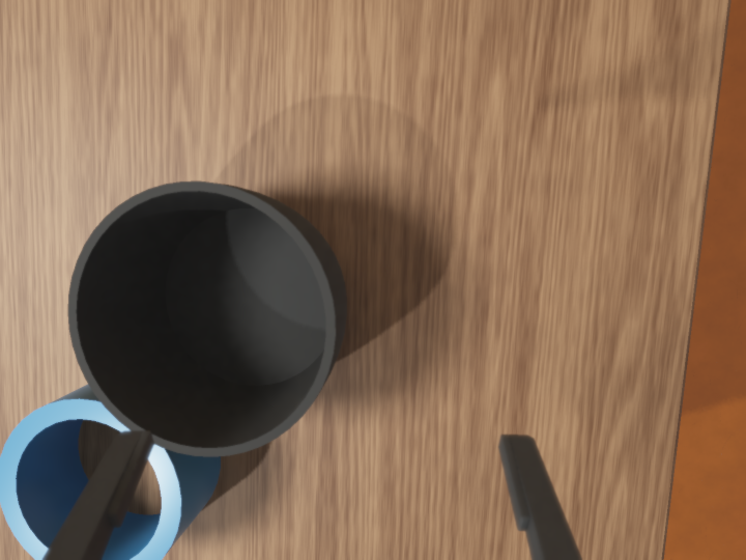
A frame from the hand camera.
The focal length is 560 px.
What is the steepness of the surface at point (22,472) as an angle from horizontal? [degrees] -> 89°.
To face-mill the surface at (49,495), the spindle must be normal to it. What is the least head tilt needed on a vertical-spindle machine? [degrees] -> 90°.
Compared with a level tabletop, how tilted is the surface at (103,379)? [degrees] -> 89°.
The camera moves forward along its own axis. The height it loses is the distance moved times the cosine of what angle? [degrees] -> 10°.
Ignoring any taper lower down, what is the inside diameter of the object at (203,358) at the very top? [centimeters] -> 10.9 cm.
